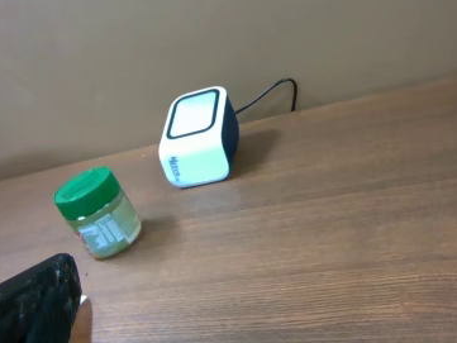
* **the white barcode scanner left/right of gripper:** left
* **the green-lidded jar left/right of gripper:** left
* **distance from camera to the white barcode scanner (centimeters):** 52.3
